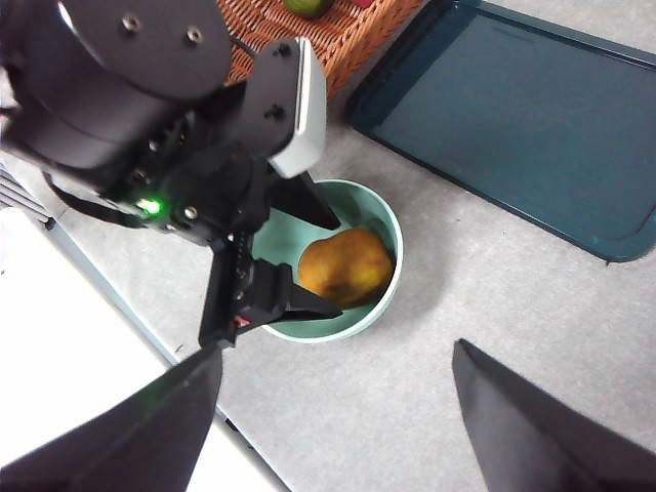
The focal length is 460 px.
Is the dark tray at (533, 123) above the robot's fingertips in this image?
yes
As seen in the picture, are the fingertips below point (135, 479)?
no
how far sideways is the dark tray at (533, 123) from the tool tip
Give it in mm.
154 mm right
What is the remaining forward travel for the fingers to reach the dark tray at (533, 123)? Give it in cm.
about 26.8 cm
